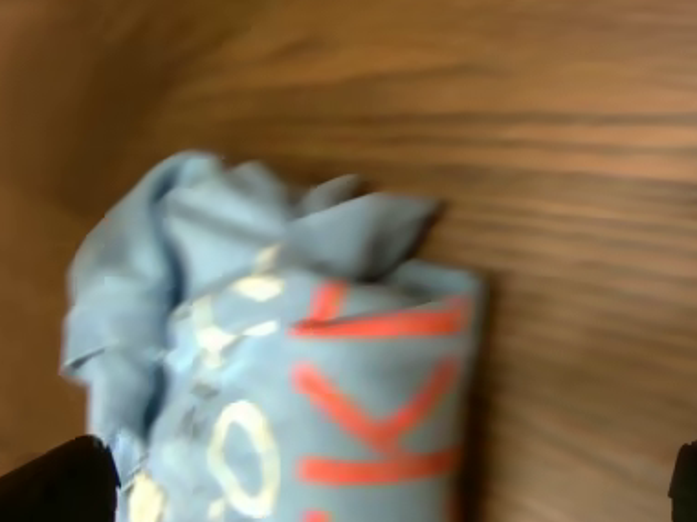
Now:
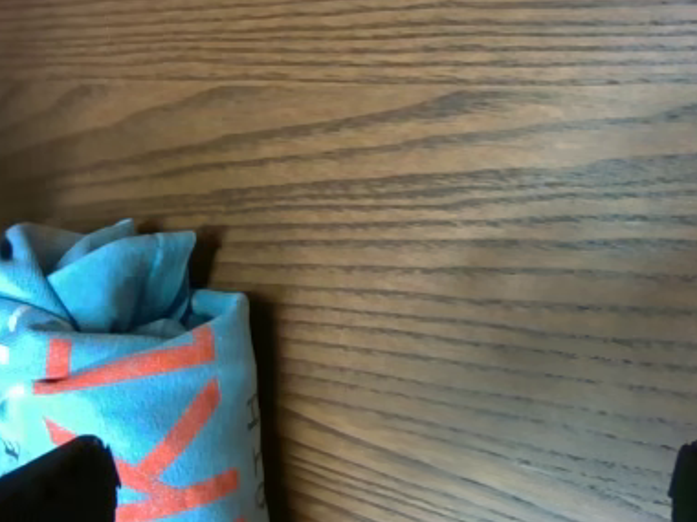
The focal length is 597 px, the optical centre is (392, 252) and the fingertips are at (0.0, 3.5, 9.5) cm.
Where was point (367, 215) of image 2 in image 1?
[624, 213]
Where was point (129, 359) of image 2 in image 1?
[392, 316]
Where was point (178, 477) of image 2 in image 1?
[414, 444]
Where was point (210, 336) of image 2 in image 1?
[461, 308]
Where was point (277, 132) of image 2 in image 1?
[528, 116]
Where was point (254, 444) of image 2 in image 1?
[461, 427]
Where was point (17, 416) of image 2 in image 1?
[251, 356]
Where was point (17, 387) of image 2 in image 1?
[268, 325]
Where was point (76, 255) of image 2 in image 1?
[320, 202]
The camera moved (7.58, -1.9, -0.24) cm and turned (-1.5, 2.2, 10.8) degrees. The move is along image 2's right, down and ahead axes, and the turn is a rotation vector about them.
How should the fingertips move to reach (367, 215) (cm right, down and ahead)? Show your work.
Same point in image 1: (624, 213)
Lens distortion: small
Without the rotation = (624, 213) rotated by (1.5, -2.2, -10.8) degrees = (586, 158)
Disparity in x = 586 - 367 = 219 px
Pixels from centre = 586 - 392 = 194 px
Depth = (focal length × move right - pixels from centre × move ahead) / disparity = (597 × 7.58 - 194 × (-0.24)) / 219 = (4525.26 - (-46.56)) / 219 = 4571.82 / 219 = 20.9 cm
Right of the camera = (x - centre x) × depth / focal length = (367 - 392) × 20.9 / 597 = -0.9 cm
Down from the camera = (y - centre y) × depth / focal length = (215 - 252) × 20.9 / 597 = -1.3 cm
From the fingertips = (right, down, depth) - fingertips = (-0.9, -1.3, 20.9) - (0.0, 3.5, 9.5) = (-0.9, -4.8, 11.4) cm
Between the fingers? no
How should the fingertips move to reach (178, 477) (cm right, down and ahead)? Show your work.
Same point in image 1: (414, 444)
Lens distortion: small
Without the rotation = (414, 444) rotated by (1.5, -2.2, -10.8) degrees = (425, 421)
Disparity in x = 425 - 178 = 247 px
Pixels from centre = 425 - 392 = 33 px
Depth = (focal length × move right - pixels from centre × move ahead) / disparity = (597 × 7.58 - 33 × (-0.24)) / 247 = (4525.26 - (-7.92)) / 247 = 4533.18 / 247 = 18.4 cm
Right of the camera = (x - centre x) × depth / focal length = (178 - 392) × 18.4 / 597 = -6.6 cm
Down from the camera = (y - centre y) × depth / focal length = (477 - 252) × 18.4 / 597 = 6.9 cm
From the fingertips = (right, down, depth) - fingertips = (-6.6, 6.9, 18.4) - (0.0, 3.5, 9.5) = (-6.6, 3.4, 8.9) cm
Between the fingers? no
